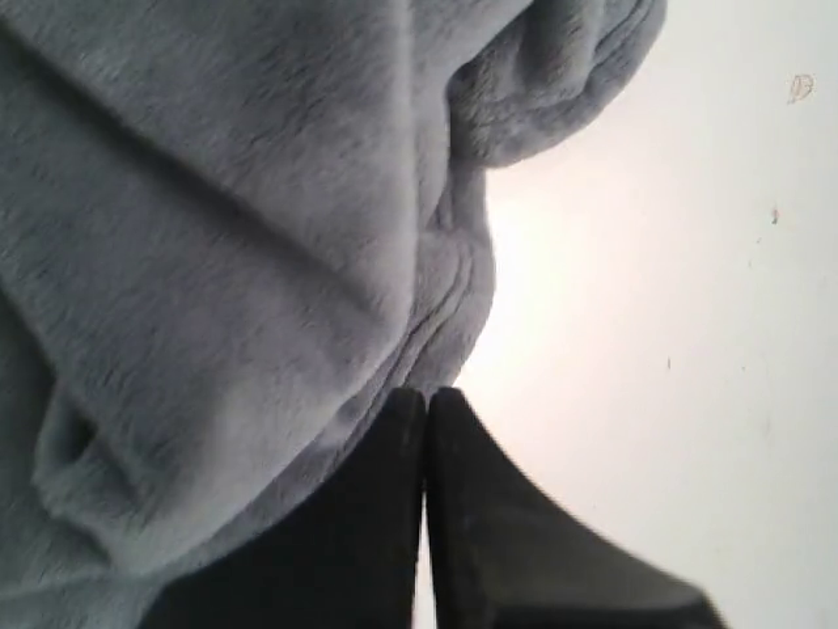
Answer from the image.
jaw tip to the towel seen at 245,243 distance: 9 cm
